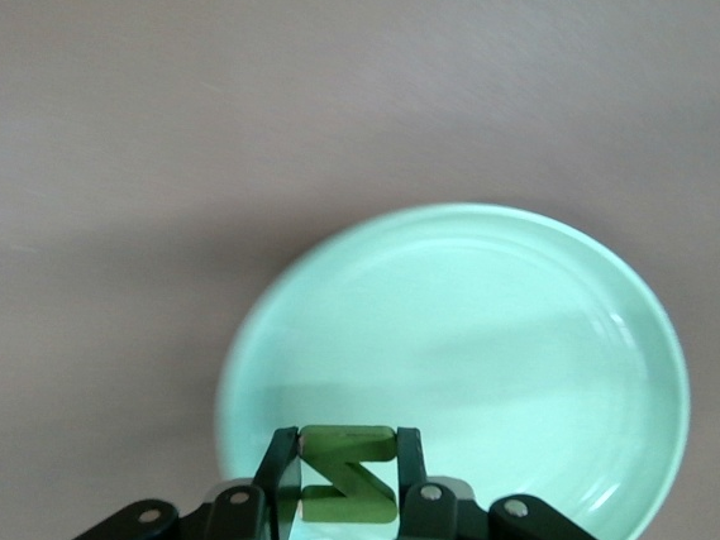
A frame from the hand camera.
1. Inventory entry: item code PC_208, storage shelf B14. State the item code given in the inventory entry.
PC_208
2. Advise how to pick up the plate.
Grip it by the rim and keep it level.
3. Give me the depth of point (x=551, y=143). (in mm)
202 millimeters
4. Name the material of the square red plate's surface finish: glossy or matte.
Glossy, but the plate is round and mint green.
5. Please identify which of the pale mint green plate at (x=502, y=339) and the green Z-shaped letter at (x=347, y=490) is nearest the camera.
The green Z-shaped letter
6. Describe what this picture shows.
A dark gripper holds a green letter-shaped piece over a round, pale mint green plate on a plain greyish-brown surface.
